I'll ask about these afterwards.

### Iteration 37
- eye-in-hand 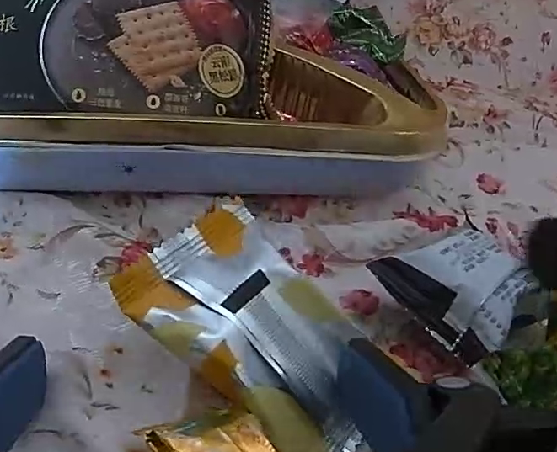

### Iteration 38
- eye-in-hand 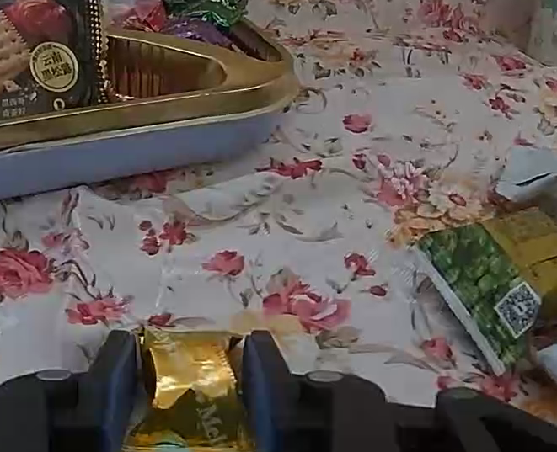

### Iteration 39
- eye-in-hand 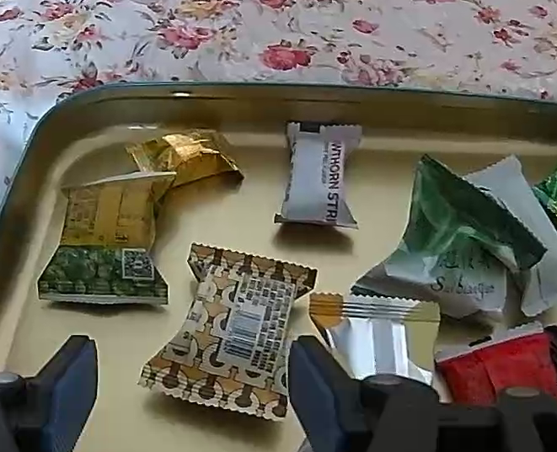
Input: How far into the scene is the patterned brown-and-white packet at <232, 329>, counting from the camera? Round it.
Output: approx. 22 cm
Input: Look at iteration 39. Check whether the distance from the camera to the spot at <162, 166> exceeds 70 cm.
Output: no
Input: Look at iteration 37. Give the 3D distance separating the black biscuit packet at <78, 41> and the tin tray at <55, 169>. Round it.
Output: approx. 4 cm
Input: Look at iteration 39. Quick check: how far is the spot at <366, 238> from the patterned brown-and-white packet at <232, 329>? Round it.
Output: approx. 8 cm
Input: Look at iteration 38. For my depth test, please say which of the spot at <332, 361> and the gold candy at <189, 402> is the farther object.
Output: the spot at <332, 361>
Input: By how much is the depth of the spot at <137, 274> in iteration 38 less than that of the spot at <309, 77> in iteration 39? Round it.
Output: 12 cm
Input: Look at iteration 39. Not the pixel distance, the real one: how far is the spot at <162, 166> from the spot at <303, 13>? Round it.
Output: approx. 13 cm
